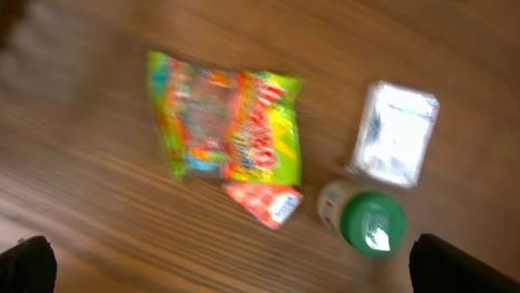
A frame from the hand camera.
Width-wise, the green lid at <373, 217> comes in at 2.5 in.
